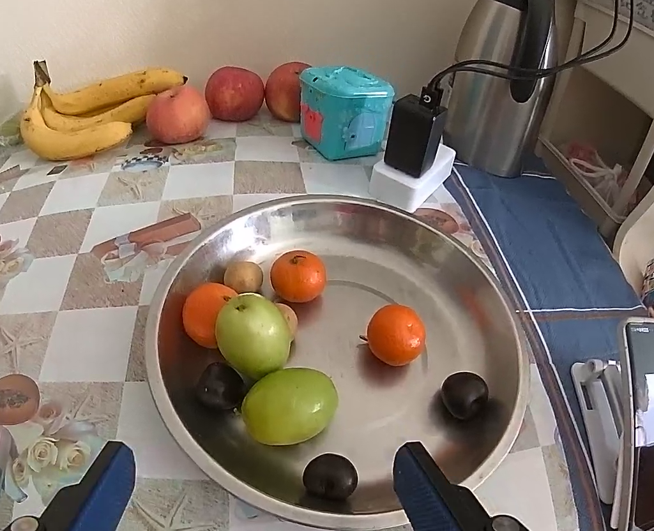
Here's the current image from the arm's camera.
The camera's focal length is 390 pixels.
<question>How much distance separates the camera from the teal box @ [343, 112]? No need to be exact.</question>
<answer>The teal box @ [343, 112] sits about 37 centimetres away.</answer>
<question>How far does the camera sit from the charger @ [414, 150]? No need to be exact.</question>
<answer>It's roughly 33 centimetres from the lens.</answer>
<question>Please report the distance between the lens and the spot at pixel [59, 288]. No need to be exact.</question>
<answer>Roughly 26 centimetres from the viewpoint.</answer>
<question>Can you measure the steel thermos @ [486, 112] to the charger @ [414, 150]? No need to be exact.</question>
<answer>It's about 17 centimetres.</answer>
<question>Please report how much more distance separates the camera from the steel thermos @ [486, 112] than from the steel plate @ [423, 243]. No need to be exact.</question>
<answer>The steel thermos @ [486, 112] is 13 centimetres farther back.</answer>
<question>Which one's nearer, the spot at pixel [229, 339] or the spot at pixel [322, 25]?</question>
<answer>That's the spot at pixel [229, 339].</answer>
<question>Looking at this photo, is the spot at pixel [147, 424] or the spot at pixel [32, 101] farther from where the picture was taken?</question>
<answer>Probably the spot at pixel [32, 101].</answer>
<question>Does the spot at pixel [414, 161] lie beyond 60 centimetres of the camera? Yes or no?</question>
<answer>no</answer>
